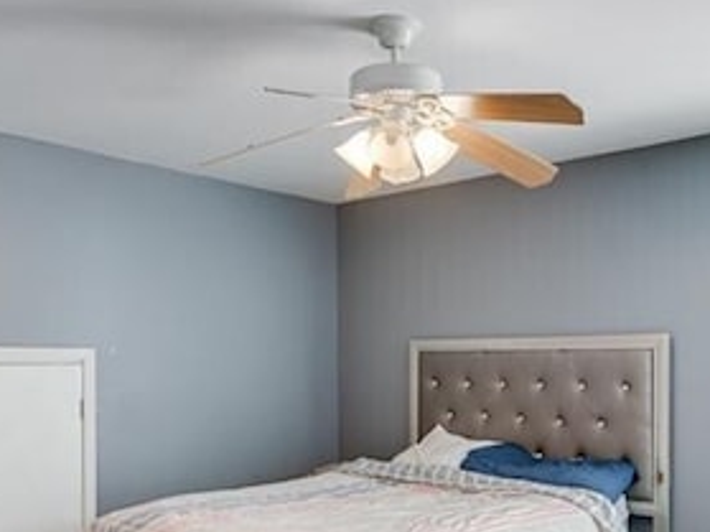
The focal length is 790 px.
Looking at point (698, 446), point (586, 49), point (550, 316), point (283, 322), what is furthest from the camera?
point (283, 322)

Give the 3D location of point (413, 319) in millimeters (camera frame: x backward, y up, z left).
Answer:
(-4741, -335, -365)

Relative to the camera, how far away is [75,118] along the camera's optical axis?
3.54m

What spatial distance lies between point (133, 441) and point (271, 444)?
3.03 ft

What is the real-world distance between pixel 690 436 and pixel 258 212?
2.72m

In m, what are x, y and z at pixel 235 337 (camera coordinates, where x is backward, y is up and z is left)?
(-4.58, -0.42, 0.67)

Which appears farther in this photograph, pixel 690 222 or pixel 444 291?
pixel 444 291

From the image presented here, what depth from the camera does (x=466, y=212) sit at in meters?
4.55

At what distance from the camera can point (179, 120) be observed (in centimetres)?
353

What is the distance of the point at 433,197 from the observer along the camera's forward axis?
4739mm

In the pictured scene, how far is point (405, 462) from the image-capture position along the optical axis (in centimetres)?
393

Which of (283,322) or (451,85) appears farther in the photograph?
(283,322)

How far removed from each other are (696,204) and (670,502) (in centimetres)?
141

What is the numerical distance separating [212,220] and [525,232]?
5.70ft

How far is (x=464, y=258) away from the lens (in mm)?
4511

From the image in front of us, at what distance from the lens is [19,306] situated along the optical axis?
3.71m

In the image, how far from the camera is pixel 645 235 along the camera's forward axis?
3.77m

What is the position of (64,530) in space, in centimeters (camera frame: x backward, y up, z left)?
(-373, -126, 136)

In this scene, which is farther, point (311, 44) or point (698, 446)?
point (698, 446)

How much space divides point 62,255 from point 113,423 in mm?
849

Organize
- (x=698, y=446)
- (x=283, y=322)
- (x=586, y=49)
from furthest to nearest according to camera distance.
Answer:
(x=283, y=322), (x=698, y=446), (x=586, y=49)

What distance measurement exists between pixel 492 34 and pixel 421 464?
2124mm

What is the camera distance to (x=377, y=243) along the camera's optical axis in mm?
5002
